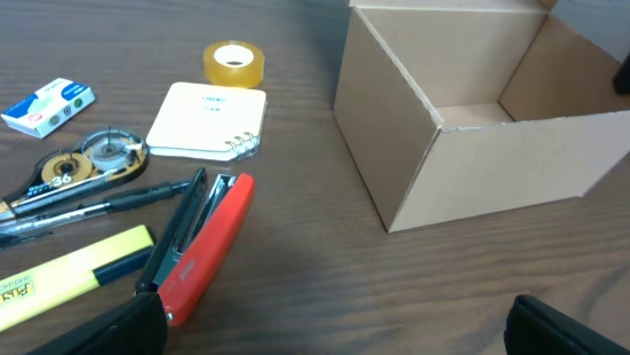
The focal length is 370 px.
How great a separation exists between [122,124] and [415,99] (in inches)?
9.08

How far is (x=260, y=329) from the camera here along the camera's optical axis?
210mm

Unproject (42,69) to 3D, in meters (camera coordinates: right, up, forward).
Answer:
(-0.236, 0.094, 0.332)

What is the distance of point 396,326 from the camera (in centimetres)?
21.9

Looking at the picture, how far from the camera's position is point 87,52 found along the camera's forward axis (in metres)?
0.357

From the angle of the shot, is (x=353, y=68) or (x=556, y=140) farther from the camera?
(x=353, y=68)

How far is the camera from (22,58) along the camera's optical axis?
33.8 centimetres

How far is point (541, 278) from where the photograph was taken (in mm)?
253

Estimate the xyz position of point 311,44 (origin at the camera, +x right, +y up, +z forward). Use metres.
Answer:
(-0.003, 0.150, 0.419)

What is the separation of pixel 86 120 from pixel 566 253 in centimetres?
38.5

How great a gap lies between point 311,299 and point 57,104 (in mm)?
236

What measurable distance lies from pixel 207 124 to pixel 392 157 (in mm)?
148

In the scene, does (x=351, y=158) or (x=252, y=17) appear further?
(x=252, y=17)

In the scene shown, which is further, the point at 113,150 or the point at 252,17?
the point at 252,17

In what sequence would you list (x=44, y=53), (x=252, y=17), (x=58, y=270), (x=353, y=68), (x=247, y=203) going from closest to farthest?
(x=58, y=270)
(x=247, y=203)
(x=353, y=68)
(x=44, y=53)
(x=252, y=17)

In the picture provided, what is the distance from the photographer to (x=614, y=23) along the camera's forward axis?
601 millimetres

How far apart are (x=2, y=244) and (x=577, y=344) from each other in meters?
0.278

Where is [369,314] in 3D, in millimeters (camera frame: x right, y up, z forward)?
(34, -83, 223)

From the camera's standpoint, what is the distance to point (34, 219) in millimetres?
228

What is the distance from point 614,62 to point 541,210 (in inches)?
4.77

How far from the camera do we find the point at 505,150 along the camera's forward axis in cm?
21.2

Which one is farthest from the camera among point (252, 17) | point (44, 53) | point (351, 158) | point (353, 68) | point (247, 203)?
point (252, 17)

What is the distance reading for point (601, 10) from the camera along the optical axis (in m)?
0.629
